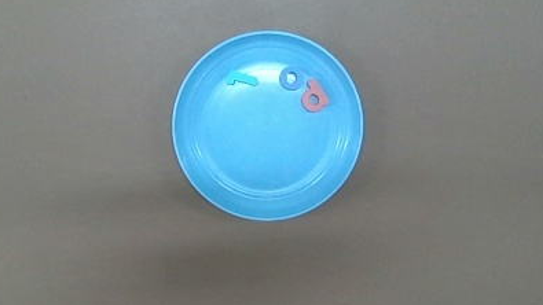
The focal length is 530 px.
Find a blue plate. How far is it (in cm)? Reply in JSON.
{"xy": [267, 127], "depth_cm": 56.7}
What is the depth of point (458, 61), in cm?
55.7
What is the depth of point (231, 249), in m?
0.596
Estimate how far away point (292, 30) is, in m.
0.557
